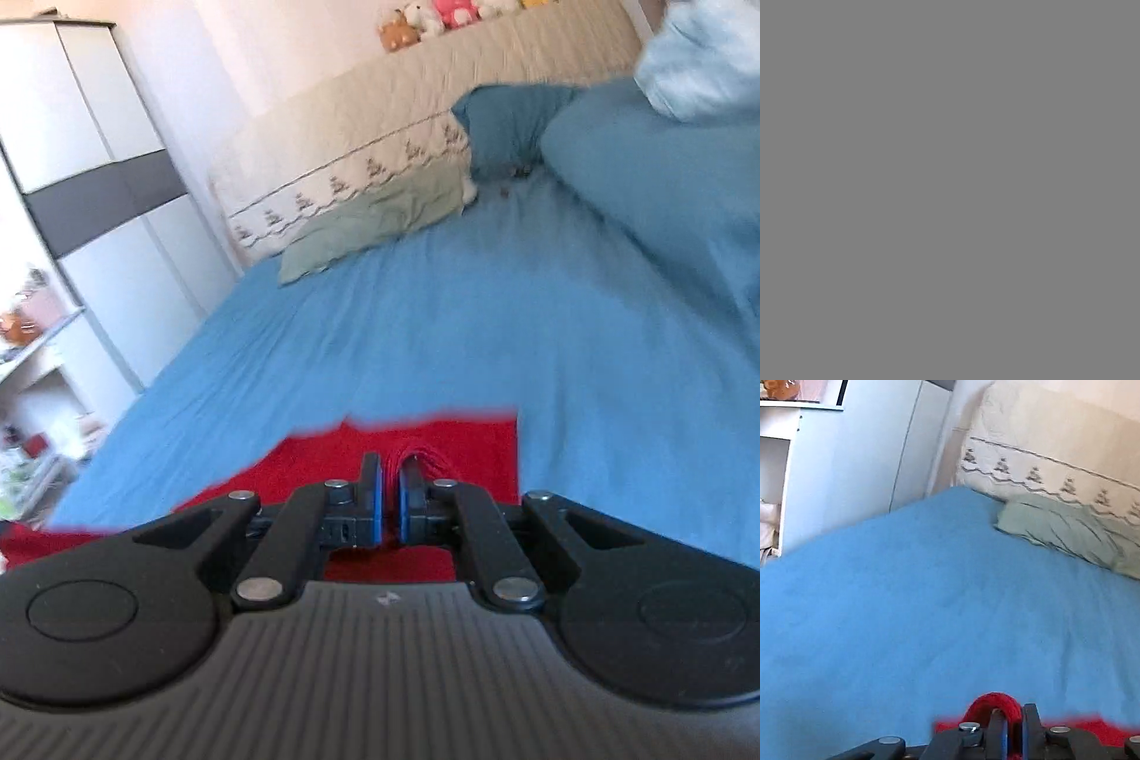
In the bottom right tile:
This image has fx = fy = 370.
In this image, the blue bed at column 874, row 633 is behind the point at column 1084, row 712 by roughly 68 millimeters.
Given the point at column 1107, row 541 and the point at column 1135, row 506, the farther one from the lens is the point at column 1135, row 506.
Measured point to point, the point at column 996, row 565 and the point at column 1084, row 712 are 489 millimeters apart.
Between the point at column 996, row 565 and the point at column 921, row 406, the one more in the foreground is the point at column 996, row 565.
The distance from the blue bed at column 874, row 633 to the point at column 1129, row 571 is 920 millimeters.
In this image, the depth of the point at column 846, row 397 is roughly 928 millimeters.
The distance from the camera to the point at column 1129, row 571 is 1102 millimeters.
